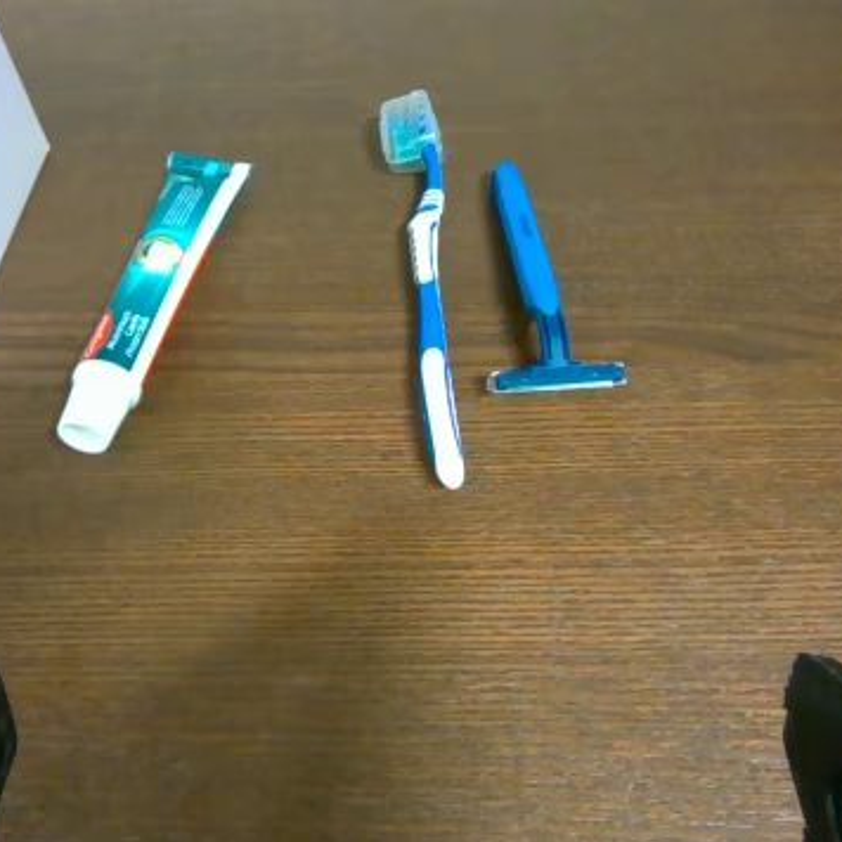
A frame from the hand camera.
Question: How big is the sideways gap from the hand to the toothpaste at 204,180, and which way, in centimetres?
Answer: 7.2 to the left

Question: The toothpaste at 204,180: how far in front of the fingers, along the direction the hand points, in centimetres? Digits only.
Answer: 25.1

